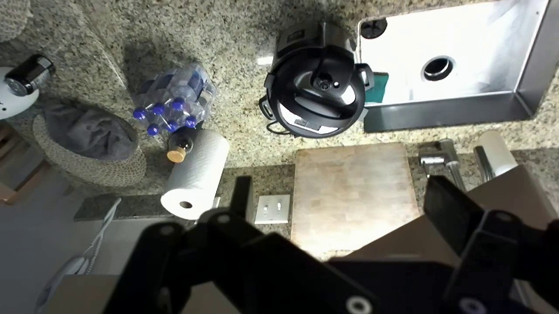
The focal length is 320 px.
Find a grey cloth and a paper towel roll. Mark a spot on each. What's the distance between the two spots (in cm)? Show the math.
Grey cloth: at (86, 129), depth: about 97.1 cm
Paper towel roll: at (191, 189), depth: about 98.7 cm
Gap in the image plane: about 36.3 cm
Depth gap = 98.7 - 97.1 = 1.6 cm
Distance = sqrt(gap in the image plane^2 + depth gap^2) = sqrt(36.3^2 + 1.6^2) = 36.3 cm
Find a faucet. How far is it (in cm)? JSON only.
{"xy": [437, 151], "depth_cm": 107.6}
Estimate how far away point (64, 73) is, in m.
0.902
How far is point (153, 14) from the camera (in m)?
0.861
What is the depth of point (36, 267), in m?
1.175
